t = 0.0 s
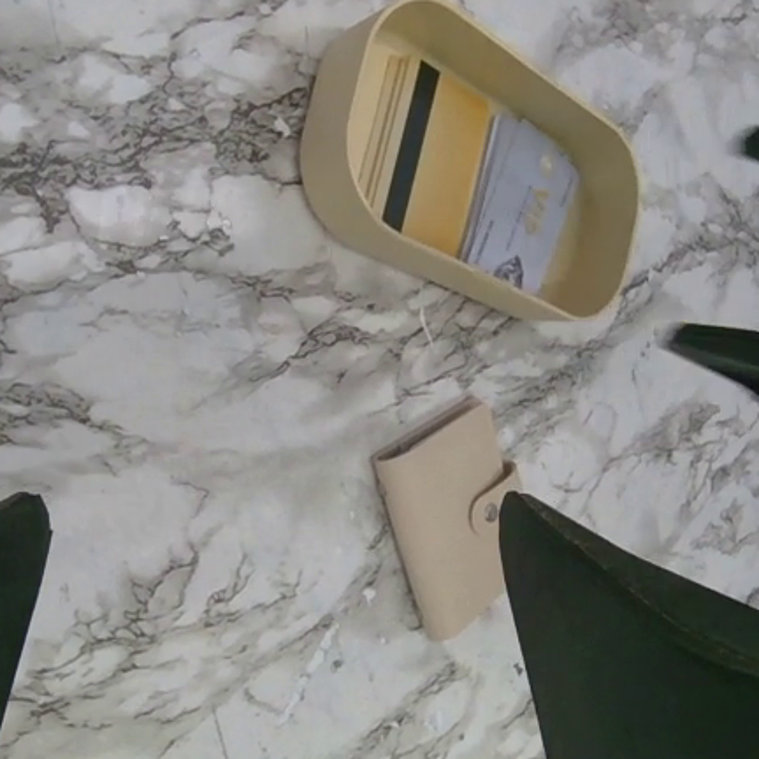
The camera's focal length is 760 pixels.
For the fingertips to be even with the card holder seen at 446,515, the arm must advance 121 millimeters.
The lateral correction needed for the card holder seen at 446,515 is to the right.
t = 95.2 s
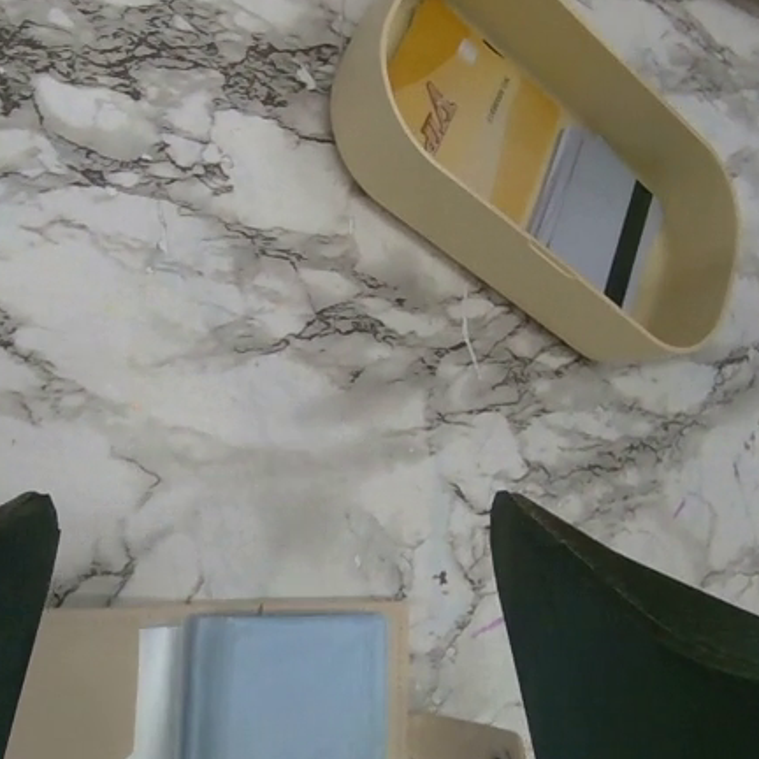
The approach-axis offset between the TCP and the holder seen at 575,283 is 136 millimeters.
